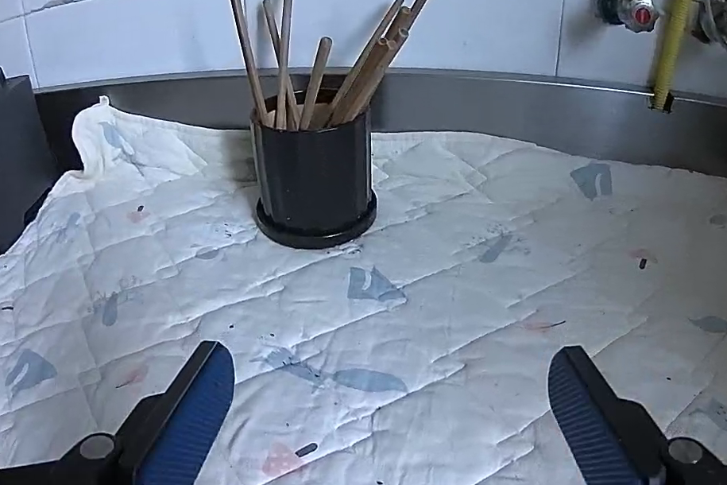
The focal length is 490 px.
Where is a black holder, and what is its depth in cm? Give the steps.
Pixel: (316, 201)
Endpoints: (259, 182), (370, 176)
Size in the image = √((370 − 259)² + (182 − 176)²) = 111 px
True size ≈ 9.8 cm
Distance = focal length × true size / size in the image = 490 × 9.8 / 111 = 43.3 cm
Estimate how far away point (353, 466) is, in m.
0.251
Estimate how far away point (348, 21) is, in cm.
47.7
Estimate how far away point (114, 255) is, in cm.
40.8
